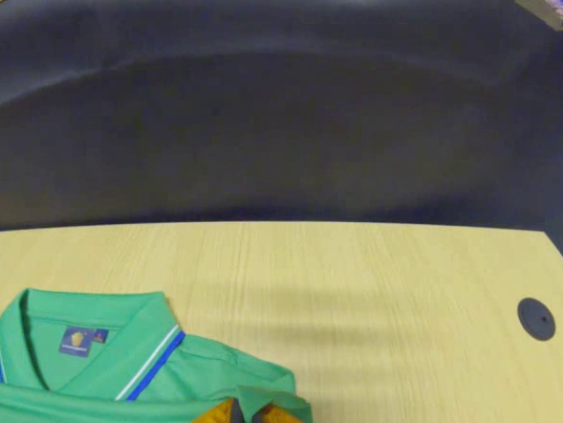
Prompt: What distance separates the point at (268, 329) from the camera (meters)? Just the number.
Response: 0.206

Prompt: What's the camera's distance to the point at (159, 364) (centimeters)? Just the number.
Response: 17.0

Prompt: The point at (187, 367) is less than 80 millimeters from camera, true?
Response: No

